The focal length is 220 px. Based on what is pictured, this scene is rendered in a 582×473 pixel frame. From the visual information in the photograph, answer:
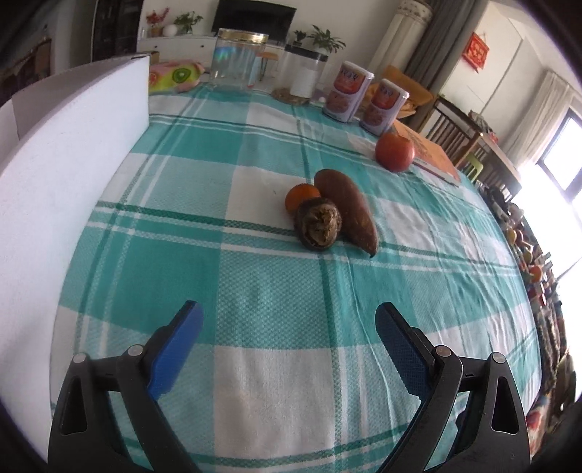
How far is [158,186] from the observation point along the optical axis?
17.9 cm

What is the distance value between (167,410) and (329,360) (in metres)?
0.112

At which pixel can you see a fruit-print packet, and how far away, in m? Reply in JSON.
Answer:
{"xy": [175, 76], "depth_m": 0.275}

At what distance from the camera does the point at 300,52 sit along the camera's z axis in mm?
299

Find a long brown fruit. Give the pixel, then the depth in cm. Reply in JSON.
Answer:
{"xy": [347, 207], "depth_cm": 19.3}

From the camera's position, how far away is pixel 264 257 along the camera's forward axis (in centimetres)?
17.1

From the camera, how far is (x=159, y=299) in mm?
128

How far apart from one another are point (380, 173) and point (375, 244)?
174mm

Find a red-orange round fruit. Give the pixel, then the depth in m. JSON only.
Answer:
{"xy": [394, 151], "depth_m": 0.303}

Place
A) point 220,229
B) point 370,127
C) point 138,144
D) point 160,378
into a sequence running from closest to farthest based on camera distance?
point 160,378 < point 220,229 < point 138,144 < point 370,127

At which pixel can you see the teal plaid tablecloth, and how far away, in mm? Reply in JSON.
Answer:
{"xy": [255, 277], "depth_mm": 159}

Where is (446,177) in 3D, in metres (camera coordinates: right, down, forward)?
(0.366, -0.146, 0.409)

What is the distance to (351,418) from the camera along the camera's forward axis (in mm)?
116

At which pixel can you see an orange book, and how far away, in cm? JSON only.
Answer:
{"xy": [432, 153], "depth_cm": 42.9}

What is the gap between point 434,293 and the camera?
8.12 inches

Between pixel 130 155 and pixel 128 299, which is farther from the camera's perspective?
pixel 130 155

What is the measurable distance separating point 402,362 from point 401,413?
104 mm

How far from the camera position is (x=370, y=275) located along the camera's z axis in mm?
194

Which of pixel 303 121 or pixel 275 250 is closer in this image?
pixel 275 250

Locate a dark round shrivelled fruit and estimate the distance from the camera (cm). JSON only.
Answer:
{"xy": [319, 223], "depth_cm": 17.0}

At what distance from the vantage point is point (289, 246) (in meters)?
0.184

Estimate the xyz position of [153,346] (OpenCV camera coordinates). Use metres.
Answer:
(-0.052, 0.041, 0.069)

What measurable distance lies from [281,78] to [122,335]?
1.477 feet
